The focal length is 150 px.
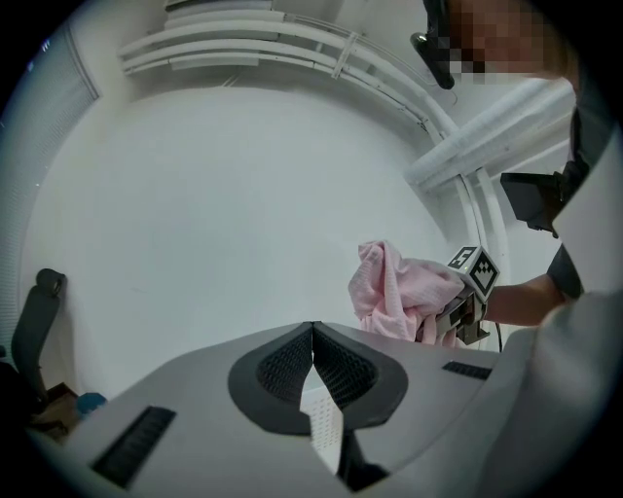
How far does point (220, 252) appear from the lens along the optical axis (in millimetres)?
534

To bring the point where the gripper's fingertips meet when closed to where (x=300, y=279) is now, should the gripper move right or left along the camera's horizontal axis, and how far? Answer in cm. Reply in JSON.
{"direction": "left", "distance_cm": 5.4}

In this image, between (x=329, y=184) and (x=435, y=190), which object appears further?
(x=435, y=190)

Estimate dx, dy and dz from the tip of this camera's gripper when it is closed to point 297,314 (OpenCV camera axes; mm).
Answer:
(-66, 215, 470)

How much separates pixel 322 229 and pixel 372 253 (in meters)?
0.510

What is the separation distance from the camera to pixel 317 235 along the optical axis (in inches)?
26.48

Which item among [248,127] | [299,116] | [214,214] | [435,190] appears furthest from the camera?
[435,190]

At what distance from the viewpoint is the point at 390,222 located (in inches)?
33.04

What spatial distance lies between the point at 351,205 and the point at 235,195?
0.587 meters

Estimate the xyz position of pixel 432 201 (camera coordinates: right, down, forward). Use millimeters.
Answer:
(1110, -444, 1085)

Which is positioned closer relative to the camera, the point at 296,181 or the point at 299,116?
the point at 296,181

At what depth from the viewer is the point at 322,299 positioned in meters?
0.624

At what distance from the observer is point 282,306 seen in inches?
22.41

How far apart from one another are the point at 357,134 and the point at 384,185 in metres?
0.471

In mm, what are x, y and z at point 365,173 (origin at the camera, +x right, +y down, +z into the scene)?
(351, -497, 857)

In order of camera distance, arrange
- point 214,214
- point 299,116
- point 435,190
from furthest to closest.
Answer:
point 435,190 > point 299,116 > point 214,214

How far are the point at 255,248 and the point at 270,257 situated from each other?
0.070m

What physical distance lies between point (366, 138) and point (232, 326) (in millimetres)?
1468

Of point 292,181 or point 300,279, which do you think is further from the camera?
point 292,181

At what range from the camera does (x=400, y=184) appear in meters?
0.960

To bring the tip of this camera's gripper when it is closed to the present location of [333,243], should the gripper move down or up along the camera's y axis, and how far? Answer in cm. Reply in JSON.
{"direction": "up", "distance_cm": 8.4}

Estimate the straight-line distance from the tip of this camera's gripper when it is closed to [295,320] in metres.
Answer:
0.526

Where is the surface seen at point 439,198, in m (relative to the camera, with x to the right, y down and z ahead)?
(1.261, -0.506, 1.133)

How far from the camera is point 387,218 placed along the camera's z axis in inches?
32.94

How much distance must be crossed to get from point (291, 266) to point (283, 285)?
0.083 m

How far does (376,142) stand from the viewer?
3.238 ft

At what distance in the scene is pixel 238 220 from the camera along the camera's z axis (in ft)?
1.897
